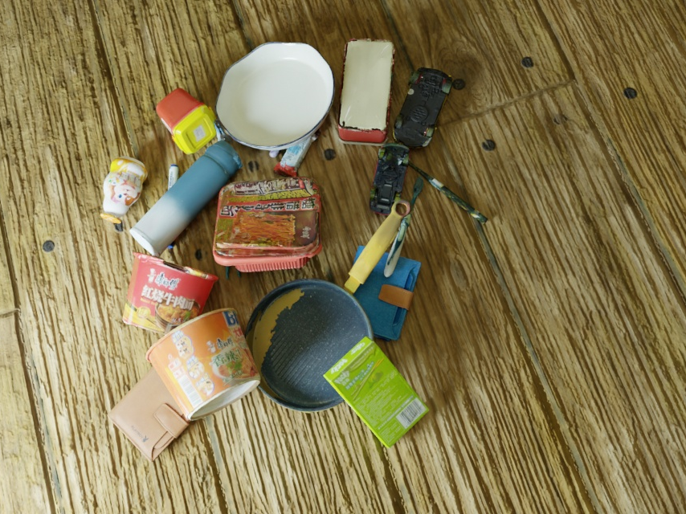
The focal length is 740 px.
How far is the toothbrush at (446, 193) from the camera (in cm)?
119.6
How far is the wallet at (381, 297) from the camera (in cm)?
114.7
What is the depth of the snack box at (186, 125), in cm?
124.6
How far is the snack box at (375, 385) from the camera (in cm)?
106.2
